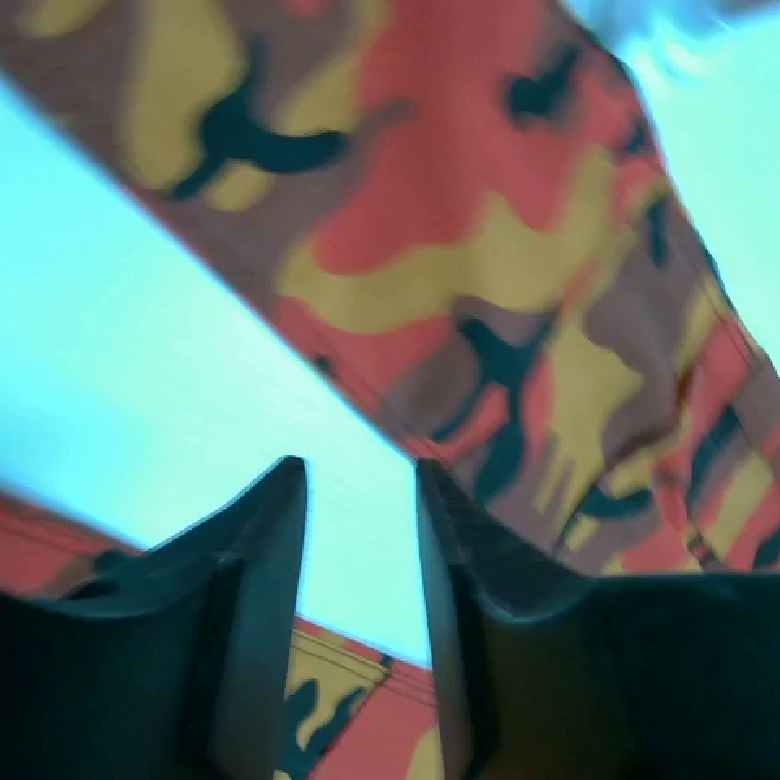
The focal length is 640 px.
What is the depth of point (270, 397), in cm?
25.1
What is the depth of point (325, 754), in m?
0.295
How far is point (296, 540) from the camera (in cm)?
12.2
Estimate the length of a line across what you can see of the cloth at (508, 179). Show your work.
Actual size ≈ 18.9 cm
Edges: (326, 373), (618, 64)
Size in the image = √((618 - 326)² + (373 - 64)²) = 425 px
